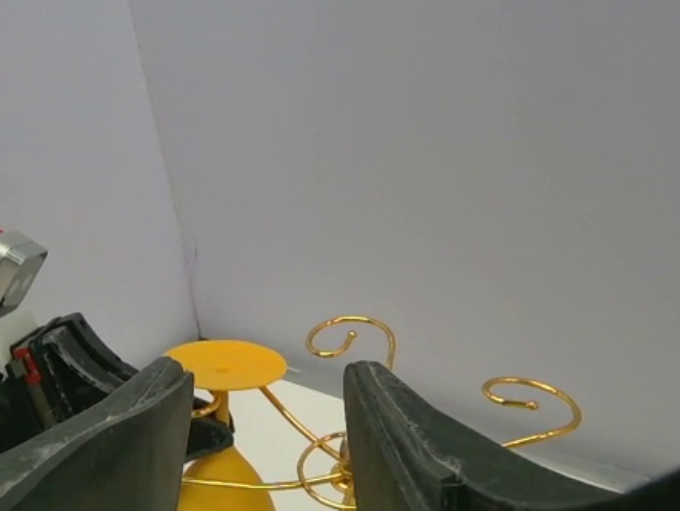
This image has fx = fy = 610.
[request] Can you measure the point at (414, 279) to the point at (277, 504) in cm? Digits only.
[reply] 31.7
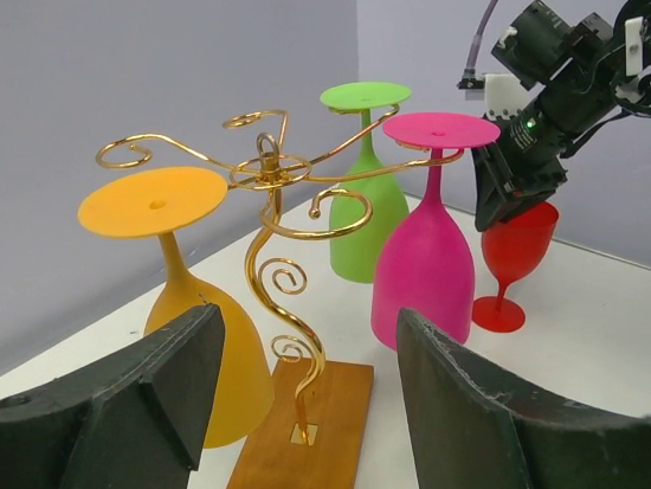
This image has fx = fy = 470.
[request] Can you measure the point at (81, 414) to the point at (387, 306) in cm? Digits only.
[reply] 31.9
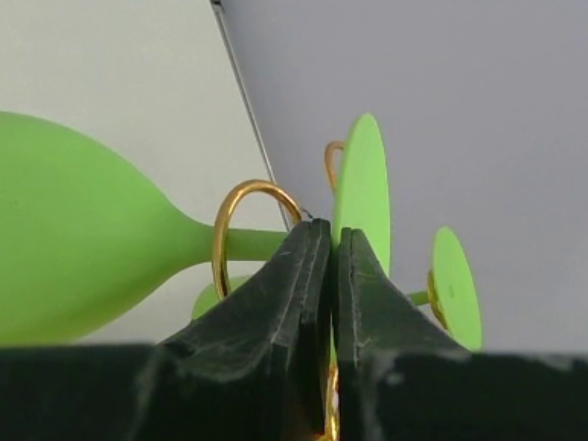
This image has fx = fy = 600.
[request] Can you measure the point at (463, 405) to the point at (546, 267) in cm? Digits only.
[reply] 87.8
